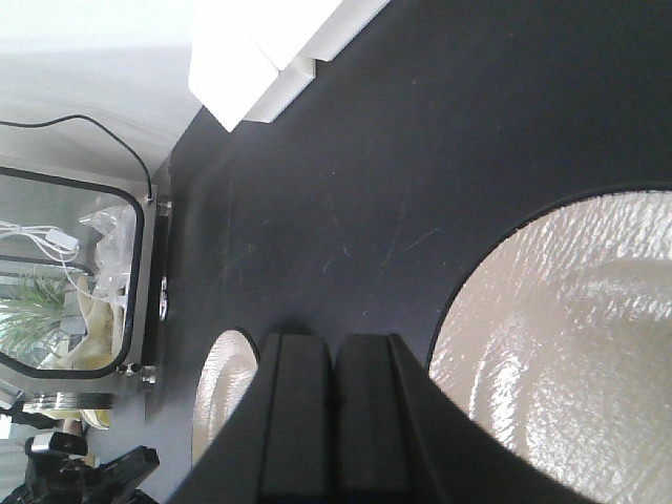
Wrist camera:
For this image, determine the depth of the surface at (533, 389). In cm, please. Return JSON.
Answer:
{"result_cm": 25.2}
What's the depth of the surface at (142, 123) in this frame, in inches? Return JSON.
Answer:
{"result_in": 46.2}
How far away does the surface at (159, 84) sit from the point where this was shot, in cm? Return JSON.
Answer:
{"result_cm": 104.4}
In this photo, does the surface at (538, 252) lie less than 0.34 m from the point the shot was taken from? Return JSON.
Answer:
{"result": true}
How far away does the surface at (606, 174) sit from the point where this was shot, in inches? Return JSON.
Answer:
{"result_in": 10.7}
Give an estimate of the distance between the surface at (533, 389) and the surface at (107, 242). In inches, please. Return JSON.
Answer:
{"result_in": 38.6}
